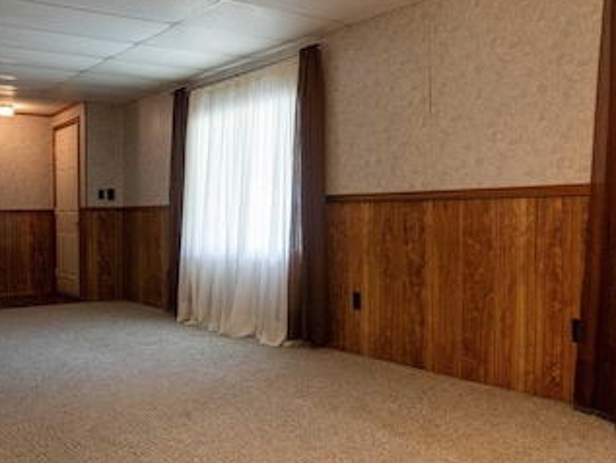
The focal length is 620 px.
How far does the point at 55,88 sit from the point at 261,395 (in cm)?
458

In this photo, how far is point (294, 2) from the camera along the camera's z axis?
161 inches

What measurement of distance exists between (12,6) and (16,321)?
324cm

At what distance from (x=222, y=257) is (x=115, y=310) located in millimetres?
1766

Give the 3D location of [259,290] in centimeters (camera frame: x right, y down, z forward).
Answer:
(-43, 51, 528)

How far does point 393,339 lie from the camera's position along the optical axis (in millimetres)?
4438

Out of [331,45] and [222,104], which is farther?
[222,104]

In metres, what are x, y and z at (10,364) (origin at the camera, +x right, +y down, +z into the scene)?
(-2.09, 0.93, 4.10)

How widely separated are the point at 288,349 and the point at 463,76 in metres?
2.29

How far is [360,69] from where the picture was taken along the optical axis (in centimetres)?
465

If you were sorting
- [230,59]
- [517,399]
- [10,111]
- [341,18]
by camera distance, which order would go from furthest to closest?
[10,111], [230,59], [341,18], [517,399]

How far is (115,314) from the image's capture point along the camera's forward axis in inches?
252

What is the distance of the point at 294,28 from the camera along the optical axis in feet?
15.4

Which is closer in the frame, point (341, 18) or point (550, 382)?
point (550, 382)

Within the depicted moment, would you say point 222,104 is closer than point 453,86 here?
No

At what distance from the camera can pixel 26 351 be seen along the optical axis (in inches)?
179

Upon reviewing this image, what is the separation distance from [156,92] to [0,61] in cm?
196

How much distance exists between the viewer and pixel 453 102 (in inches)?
161

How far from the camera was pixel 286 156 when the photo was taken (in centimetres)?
512

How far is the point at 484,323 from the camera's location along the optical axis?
155 inches

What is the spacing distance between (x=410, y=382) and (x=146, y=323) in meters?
2.91

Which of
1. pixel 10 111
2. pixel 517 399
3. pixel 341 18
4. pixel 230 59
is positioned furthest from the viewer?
pixel 10 111

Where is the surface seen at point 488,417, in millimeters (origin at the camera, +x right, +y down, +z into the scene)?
(892, 942, 3281)
